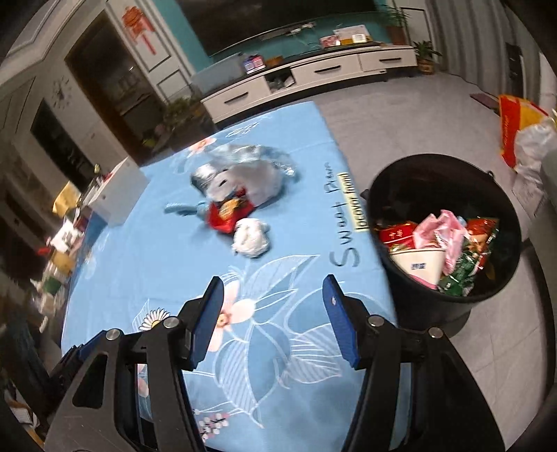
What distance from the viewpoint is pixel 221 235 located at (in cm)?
31.4

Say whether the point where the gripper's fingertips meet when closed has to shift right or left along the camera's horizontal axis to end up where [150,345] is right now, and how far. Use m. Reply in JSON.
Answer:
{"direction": "left", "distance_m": 0.047}

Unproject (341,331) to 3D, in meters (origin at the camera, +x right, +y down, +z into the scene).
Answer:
(0.029, 0.046, 0.083)

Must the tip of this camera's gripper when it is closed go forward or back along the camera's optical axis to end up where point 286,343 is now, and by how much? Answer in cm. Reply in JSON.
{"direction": "forward", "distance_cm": 5.7}

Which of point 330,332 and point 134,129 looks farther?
point 134,129

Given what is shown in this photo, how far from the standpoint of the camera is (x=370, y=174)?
84.3 cm

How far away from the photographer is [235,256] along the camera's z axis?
0.278 meters

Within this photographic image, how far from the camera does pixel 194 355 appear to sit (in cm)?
6.6

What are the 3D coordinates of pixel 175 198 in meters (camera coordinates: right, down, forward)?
(-0.229, -0.064, 0.451)

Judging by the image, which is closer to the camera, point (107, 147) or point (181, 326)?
point (181, 326)

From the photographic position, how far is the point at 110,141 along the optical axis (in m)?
2.058

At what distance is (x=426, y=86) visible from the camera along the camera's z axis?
117.9 cm

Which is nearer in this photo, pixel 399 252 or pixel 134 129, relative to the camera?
pixel 399 252

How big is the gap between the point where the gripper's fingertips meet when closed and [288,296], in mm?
96

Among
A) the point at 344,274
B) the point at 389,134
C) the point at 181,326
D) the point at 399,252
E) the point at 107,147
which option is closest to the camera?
the point at 181,326

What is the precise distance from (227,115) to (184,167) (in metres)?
1.467

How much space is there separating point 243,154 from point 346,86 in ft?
6.052

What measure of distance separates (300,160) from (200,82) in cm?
182.9

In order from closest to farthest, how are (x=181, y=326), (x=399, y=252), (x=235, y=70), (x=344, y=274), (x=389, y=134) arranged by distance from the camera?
(x=181, y=326)
(x=344, y=274)
(x=399, y=252)
(x=389, y=134)
(x=235, y=70)

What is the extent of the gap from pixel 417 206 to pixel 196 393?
1.332 feet

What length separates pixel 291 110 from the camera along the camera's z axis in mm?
508

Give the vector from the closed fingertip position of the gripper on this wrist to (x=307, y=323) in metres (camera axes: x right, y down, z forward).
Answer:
(0.030, 0.058, 0.062)

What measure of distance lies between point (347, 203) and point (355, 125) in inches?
43.41

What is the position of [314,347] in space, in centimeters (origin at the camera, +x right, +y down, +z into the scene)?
(3.6, 11.2, 17.4)

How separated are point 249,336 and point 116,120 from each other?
10.468 feet

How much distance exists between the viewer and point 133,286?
325 millimetres

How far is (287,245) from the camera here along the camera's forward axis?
25.8 centimetres
